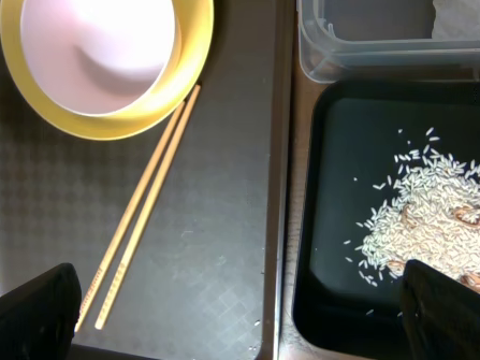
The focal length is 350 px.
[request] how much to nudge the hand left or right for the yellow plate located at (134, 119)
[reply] Left by 8.2 centimetres
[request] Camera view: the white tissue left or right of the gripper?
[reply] Right
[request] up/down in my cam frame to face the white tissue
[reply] Up
